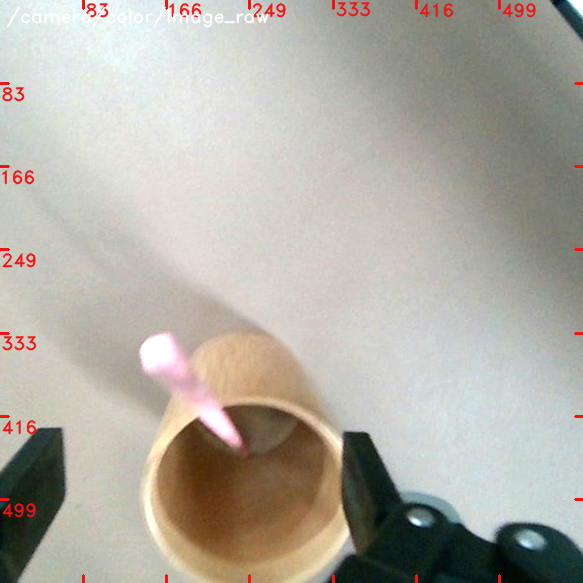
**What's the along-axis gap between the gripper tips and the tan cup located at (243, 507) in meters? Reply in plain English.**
Still 0.088 metres.

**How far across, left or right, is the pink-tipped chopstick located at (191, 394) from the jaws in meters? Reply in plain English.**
Looks like 0.003 metres to the left.

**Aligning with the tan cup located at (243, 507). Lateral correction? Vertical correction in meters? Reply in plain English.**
Shift 0.012 metres to the right and 0.075 metres down.

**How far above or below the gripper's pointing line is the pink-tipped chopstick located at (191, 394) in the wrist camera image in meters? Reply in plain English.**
Offset is 0.023 metres up.

